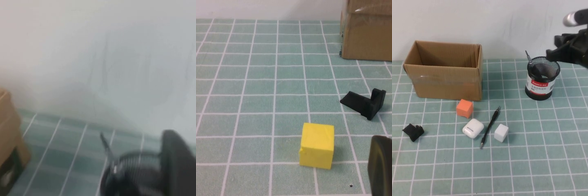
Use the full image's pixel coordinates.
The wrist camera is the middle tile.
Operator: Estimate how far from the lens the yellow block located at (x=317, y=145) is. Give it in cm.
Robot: 25.4
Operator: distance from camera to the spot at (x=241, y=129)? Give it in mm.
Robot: 318
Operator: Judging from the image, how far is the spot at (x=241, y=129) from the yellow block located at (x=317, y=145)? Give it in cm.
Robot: 11.2
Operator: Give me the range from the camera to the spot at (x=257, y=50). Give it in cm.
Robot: 47.1
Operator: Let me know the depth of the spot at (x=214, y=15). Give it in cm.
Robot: 57.7
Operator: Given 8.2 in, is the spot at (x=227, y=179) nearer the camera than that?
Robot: No
